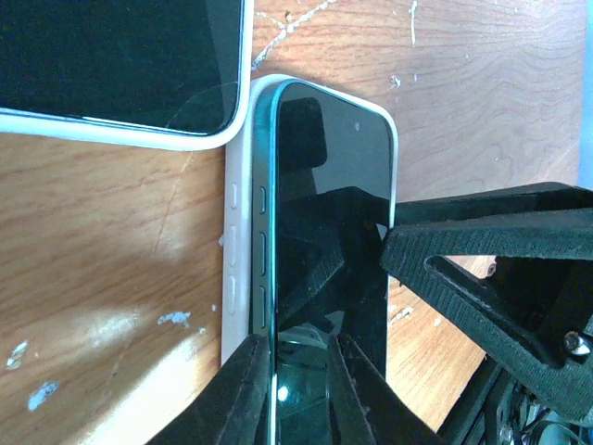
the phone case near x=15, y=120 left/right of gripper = left
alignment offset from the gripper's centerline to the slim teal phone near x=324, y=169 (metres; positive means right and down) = [0.008, -0.039]
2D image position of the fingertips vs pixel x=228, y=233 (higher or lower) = lower
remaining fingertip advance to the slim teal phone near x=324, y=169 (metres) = 0.039
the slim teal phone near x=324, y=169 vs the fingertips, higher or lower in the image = higher
